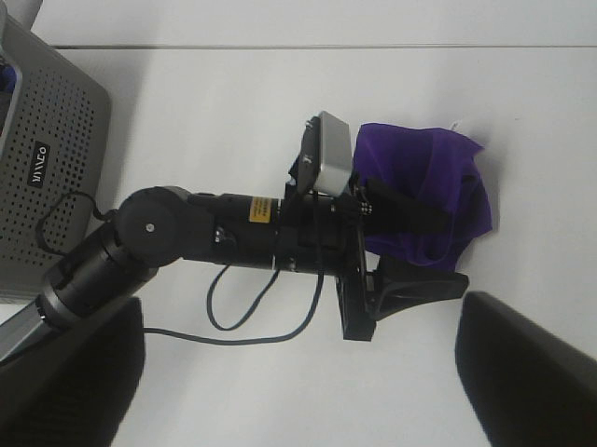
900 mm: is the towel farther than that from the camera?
no
